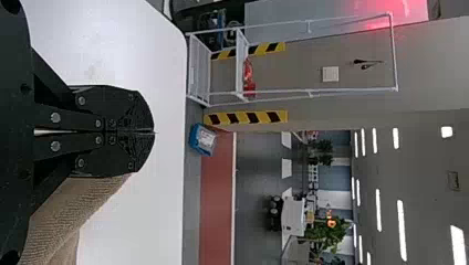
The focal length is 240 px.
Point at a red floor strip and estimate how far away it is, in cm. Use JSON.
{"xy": [215, 210], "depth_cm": 250.6}
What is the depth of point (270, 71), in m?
2.123
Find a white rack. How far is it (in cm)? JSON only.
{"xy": [239, 60], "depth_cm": 190.5}
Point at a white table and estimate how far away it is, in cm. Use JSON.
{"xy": [149, 221], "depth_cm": 42.8}
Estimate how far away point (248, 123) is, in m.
2.182
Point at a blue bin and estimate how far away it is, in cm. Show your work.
Location: (195, 136)
Opposite edges: (189, 135), (214, 142)
Size in the image = √((214 - 189)² + (142 - 135)²) = 26 px
Actual size ≈ 23.5 cm
Distance = focal length × actual size / size in the image = 240 × 23.5 / 26 = 216.9 cm
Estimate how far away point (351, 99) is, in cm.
185.6
